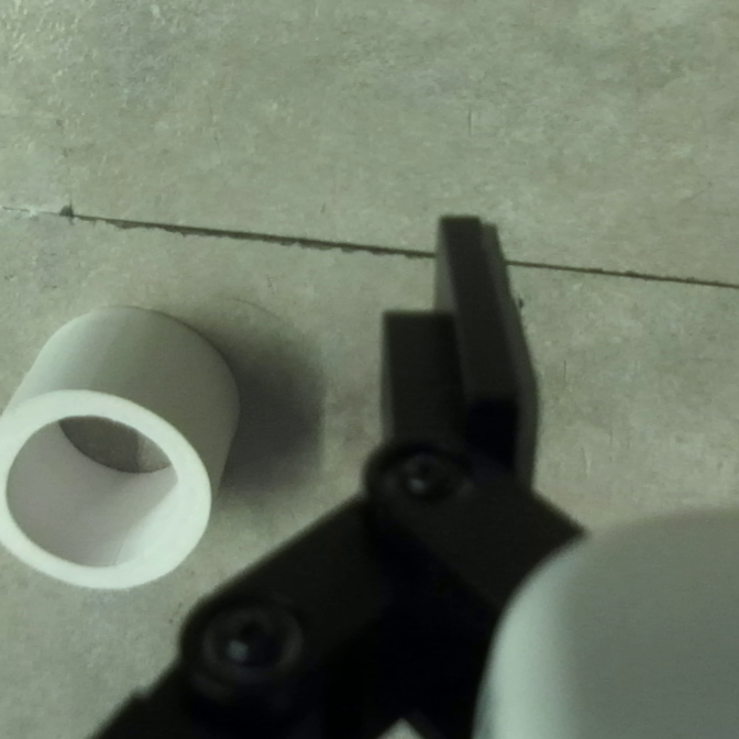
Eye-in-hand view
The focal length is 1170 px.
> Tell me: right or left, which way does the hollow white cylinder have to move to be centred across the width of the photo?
right
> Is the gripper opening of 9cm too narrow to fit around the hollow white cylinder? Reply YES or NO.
NO
